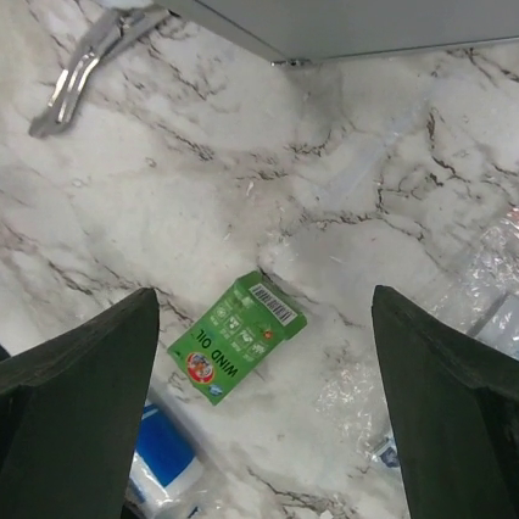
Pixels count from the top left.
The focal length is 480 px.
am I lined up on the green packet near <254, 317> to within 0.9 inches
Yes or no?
No.
